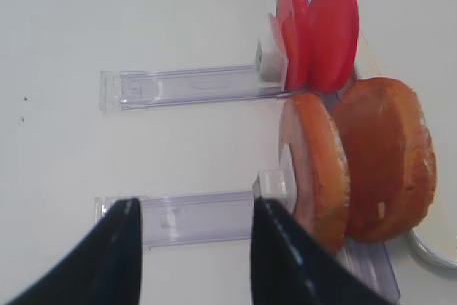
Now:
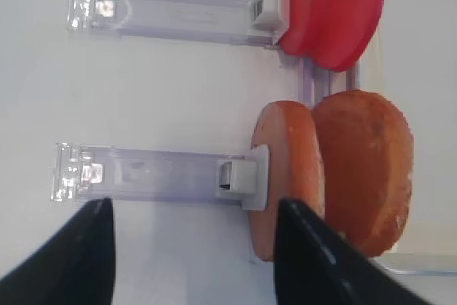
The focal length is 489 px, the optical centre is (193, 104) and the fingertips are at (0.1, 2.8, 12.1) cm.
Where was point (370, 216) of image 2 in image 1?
[398, 168]
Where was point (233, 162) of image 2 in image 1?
[263, 174]
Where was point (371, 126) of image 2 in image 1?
[375, 95]
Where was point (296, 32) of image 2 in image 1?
[293, 61]
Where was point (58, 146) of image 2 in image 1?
[97, 200]
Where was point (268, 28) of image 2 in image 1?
[274, 78]
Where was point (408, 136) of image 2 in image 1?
[410, 91]
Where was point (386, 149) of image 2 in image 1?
[392, 103]
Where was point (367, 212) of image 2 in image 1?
[394, 167]
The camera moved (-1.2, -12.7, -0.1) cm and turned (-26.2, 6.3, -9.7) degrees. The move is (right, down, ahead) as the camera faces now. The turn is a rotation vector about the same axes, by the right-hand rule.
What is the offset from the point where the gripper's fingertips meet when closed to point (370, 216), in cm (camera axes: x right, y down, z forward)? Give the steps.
Match in image 1: (398, 168)
Lens distortion: small
Without the rotation = (398, 168) rotated by (26.2, -6.3, 9.7) degrees = (348, -29)
Parallax in y = -29 - 216 = -245 px
Pixels from centre = -29 - 104 = -133 px
Depth = (focal length × move down - pixels from centre × move ahead) / parallax = (489 × (-12.7) - (-133) × (-0.1)) / (-245) = (-6210.3 - 13.3) / (-245) = -6223.6 / (-245) = 25.4 cm
Right of the camera = (x - centre x) × depth / focal length = (370 - 193) × 25.4 / 489 = 9.2 cm
Down from the camera = (y - centre y) × depth / focal length = (216 - 104) × 25.4 / 489 = 5.8 cm
Offset = (right, down, depth) - fingertips = (9.2, 5.8, 25.4) - (0.1, 2.8, 12.1) = (9.1, 3.0, 13.3) cm
Would the fingertips close on that exact spot? no
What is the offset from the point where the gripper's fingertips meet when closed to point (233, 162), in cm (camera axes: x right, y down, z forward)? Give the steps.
Match in image 1: (263, 174)
Lens distortion: small
Without the rotation = (263, 174) rotated by (26.2, -6.3, 9.7) degrees = (216, -47)
Parallax in y = -47 - 162 = -209 px
Pixels from centre = -47 - 104 = -151 px
Depth = (focal length × move down - pixels from centre × move ahead) / parallax = (489 × (-12.7) - (-151) × (-0.1)) / (-209) = (-6210.3 - 15.1) / (-209) = -6225.4 / (-209) = 29.8 cm
Right of the camera = (x - centre x) × depth / focal length = (233 - 193) × 29.8 / 489 = 2.4 cm
Down from the camera = (y - centre y) × depth / focal length = (162 - 104) × 29.8 / 489 = 3.5 cm
Offset = (right, down, depth) - fingertips = (2.4, 3.5, 29.8) - (0.1, 2.8, 12.1) = (2.3, 0.7, 17.7) cm
Would the fingertips close on that exact spot? no
